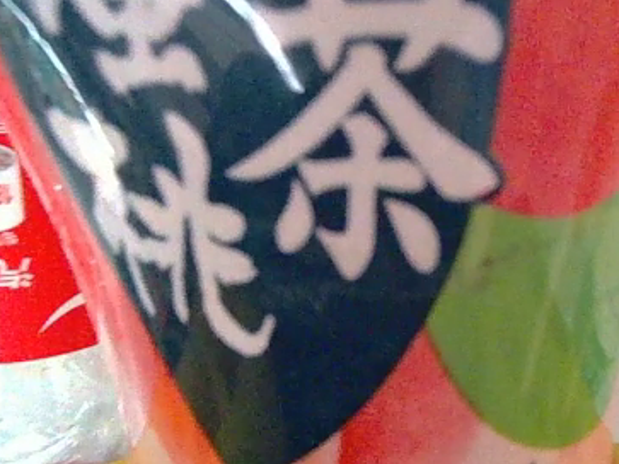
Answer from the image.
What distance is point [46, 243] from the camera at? 10.4 centimetres.
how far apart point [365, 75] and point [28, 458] 11.5 centimetres.
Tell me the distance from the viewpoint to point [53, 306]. 10.9 centimetres.
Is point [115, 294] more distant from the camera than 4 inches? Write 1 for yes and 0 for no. 0
